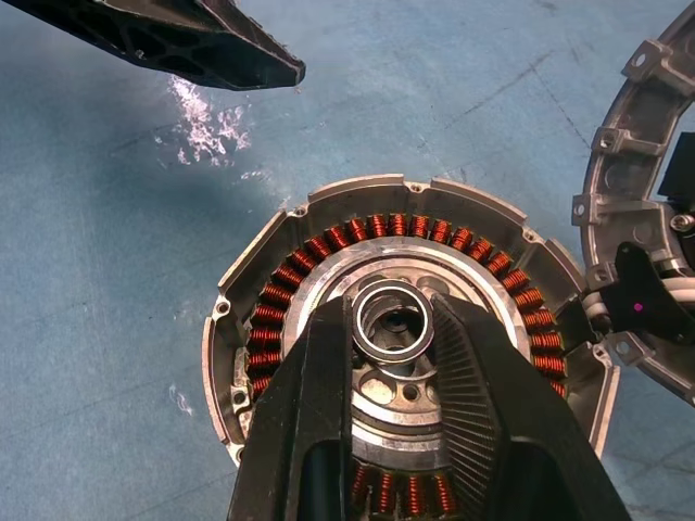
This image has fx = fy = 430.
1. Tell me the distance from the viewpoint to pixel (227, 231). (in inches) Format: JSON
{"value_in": 6.1}
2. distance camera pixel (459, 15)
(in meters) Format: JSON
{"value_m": 0.228}
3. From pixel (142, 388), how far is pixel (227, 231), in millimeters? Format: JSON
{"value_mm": 59}
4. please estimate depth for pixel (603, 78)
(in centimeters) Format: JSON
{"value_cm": 20.2}
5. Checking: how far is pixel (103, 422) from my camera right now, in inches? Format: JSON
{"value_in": 4.8}
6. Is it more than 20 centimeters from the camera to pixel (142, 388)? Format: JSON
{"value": false}
